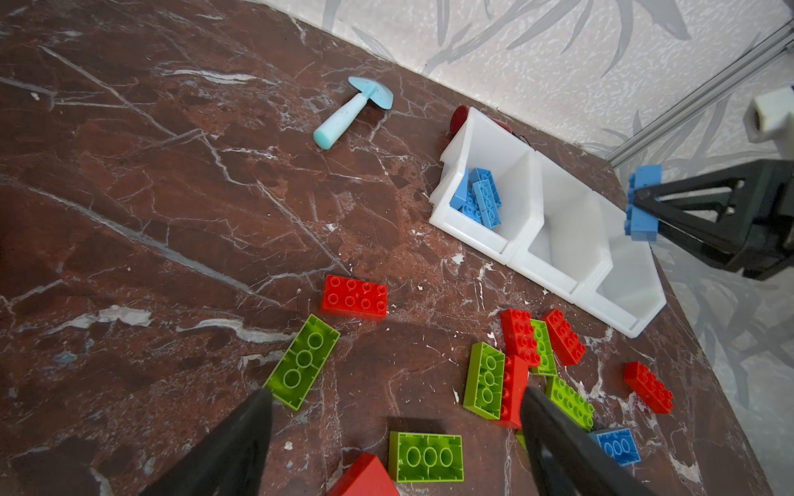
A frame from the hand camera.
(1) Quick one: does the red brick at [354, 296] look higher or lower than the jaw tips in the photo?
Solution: Higher
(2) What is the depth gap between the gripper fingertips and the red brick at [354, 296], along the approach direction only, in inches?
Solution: 6.4 inches
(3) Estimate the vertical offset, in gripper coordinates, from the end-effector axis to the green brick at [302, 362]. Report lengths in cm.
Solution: Down by 9.7 centimeters
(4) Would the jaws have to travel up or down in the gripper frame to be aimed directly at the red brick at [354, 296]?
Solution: Down
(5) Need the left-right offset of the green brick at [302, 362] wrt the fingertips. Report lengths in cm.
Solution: Left by 7.5 centimeters
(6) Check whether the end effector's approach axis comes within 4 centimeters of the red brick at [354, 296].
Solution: No
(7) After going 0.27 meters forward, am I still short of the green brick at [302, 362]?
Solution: No
